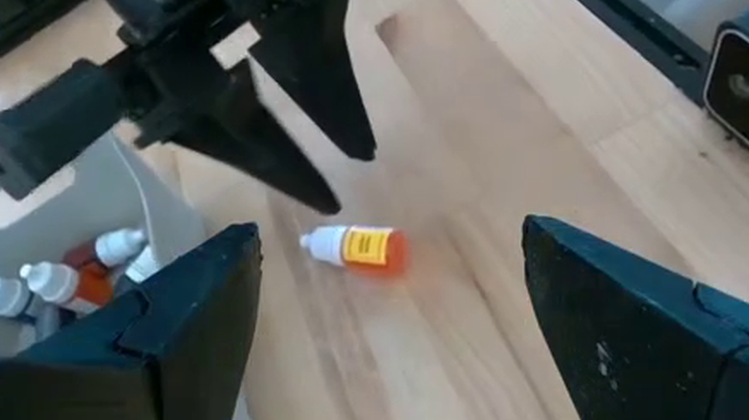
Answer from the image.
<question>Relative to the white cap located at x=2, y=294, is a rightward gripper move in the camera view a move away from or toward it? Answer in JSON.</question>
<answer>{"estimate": "away from"}</answer>
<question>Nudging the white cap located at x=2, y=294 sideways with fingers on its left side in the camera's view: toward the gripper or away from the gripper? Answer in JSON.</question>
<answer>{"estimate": "toward the gripper"}</answer>
